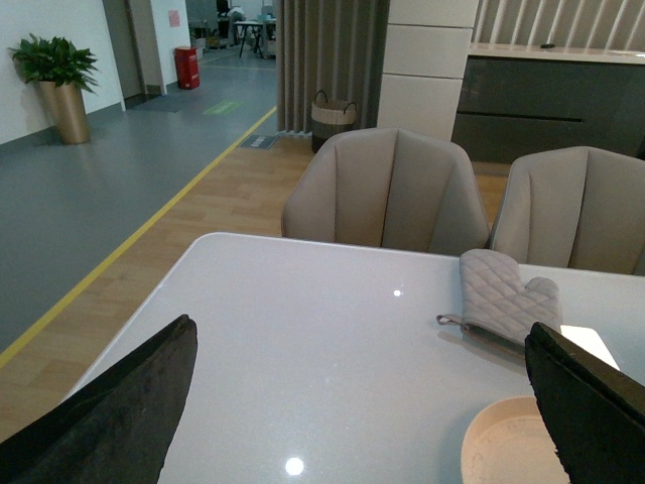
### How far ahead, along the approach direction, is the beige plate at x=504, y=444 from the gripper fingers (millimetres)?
199

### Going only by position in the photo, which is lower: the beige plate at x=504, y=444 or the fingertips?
the beige plate at x=504, y=444

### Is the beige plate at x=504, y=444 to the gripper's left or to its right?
right

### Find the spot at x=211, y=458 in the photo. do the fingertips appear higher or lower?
higher

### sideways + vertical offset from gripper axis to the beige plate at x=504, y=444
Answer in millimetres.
right: 196 / down: 345

